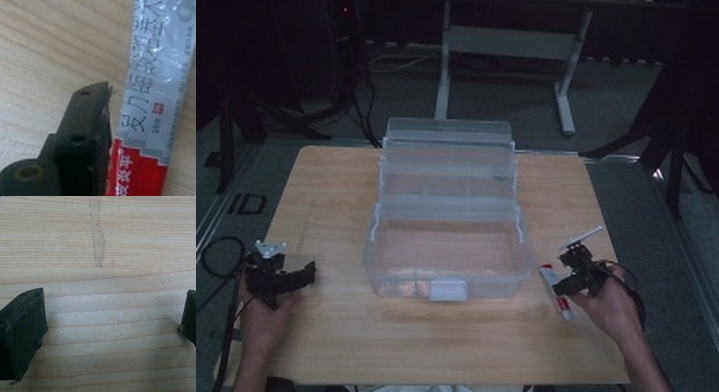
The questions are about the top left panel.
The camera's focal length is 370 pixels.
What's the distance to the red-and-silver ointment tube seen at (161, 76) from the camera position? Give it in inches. 4.9 inches
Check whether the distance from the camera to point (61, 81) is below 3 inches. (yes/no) no
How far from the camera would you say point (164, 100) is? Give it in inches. 4.9 inches
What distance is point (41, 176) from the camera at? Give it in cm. 7.2 centimeters
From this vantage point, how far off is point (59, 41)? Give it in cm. 14.3 centimeters
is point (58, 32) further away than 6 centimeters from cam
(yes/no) yes
